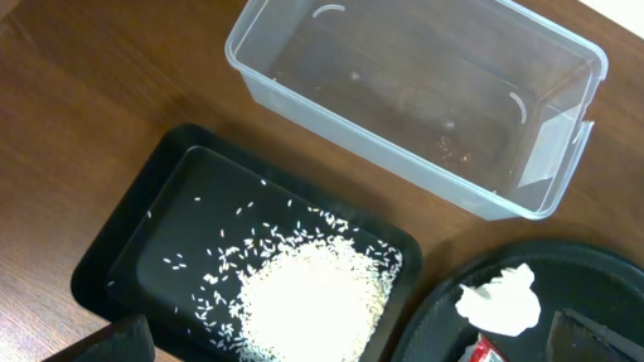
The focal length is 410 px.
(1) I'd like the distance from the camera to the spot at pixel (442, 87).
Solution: Depth: 45.9 cm.
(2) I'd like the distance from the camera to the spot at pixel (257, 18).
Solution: Depth: 38.0 cm.
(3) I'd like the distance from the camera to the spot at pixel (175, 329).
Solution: Depth: 39.2 cm.
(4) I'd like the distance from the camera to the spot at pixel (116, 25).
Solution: Depth: 46.8 cm.
